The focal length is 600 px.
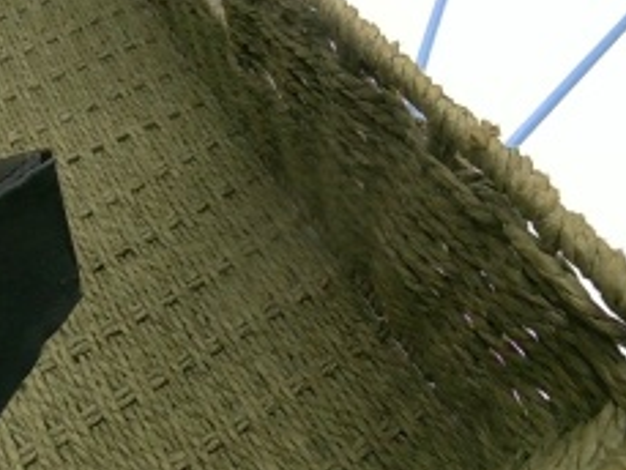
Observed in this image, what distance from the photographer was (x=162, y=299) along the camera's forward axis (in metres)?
0.21

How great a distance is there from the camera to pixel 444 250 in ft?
0.42

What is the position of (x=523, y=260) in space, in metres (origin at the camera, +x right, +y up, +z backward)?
(0.036, -0.004, -0.101)

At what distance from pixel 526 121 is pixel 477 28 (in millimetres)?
62

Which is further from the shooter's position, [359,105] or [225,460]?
[225,460]

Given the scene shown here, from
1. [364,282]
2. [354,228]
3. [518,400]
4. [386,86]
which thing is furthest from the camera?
[364,282]

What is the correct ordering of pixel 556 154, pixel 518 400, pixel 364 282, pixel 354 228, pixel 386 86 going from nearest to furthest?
pixel 386 86 → pixel 518 400 → pixel 354 228 → pixel 364 282 → pixel 556 154

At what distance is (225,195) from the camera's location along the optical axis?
23.6 centimetres

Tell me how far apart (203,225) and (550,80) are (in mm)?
176

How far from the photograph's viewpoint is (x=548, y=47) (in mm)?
288

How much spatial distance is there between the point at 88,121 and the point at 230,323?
11.3 centimetres

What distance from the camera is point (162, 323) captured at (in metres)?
0.21

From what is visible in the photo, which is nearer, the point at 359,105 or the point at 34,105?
the point at 359,105

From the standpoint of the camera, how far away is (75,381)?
0.20 m

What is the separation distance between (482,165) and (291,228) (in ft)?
0.44

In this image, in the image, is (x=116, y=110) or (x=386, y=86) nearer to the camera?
(x=386, y=86)

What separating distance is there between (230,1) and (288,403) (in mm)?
124

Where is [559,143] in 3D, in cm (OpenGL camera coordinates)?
(10.8, 4.0, -25.7)

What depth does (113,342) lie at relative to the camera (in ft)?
0.67

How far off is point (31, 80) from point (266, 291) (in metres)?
0.15

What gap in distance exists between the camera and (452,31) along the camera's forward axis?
0.29 metres

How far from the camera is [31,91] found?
0.26 metres

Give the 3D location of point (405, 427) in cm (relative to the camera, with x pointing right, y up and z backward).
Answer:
(3.0, -6.2, -19.2)
